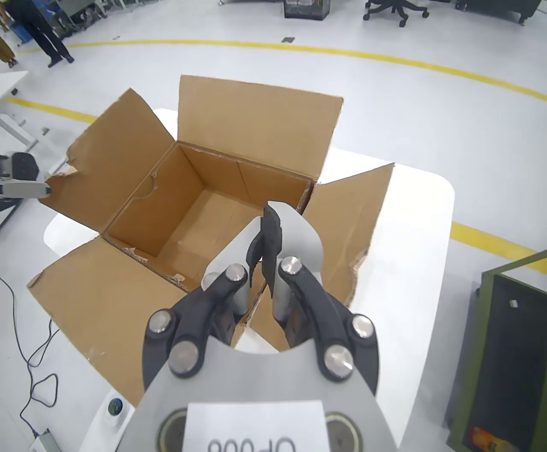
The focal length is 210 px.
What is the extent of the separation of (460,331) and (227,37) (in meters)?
3.110

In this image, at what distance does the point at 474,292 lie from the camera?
2.775ft

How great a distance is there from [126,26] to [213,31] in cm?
186.6

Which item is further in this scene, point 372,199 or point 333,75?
point 333,75

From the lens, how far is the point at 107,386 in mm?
927

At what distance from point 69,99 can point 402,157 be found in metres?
3.375

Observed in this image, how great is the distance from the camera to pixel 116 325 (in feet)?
0.800

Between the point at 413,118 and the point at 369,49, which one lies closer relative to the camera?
the point at 413,118

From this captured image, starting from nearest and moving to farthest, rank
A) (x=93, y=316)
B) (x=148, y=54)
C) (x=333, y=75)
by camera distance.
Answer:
(x=93, y=316)
(x=333, y=75)
(x=148, y=54)

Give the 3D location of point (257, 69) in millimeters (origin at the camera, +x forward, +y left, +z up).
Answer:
(1810, 51, 1363)

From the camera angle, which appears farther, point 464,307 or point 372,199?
point 464,307

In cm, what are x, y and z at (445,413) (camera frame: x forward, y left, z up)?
(69.4, -72.0, -75.5)

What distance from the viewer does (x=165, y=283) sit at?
286mm

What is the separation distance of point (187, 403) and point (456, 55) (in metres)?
2.715

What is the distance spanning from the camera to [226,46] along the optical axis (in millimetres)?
2098

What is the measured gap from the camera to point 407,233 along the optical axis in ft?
1.390

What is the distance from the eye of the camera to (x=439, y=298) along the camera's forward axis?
863mm

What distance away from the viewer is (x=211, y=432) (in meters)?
0.045

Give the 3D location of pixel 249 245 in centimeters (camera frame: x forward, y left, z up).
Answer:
(10.8, 0.8, -1.3)

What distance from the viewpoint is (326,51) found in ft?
5.875

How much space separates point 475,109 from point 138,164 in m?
2.058

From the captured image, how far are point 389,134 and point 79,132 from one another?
8.626 feet

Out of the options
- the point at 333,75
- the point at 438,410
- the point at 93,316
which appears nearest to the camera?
the point at 93,316
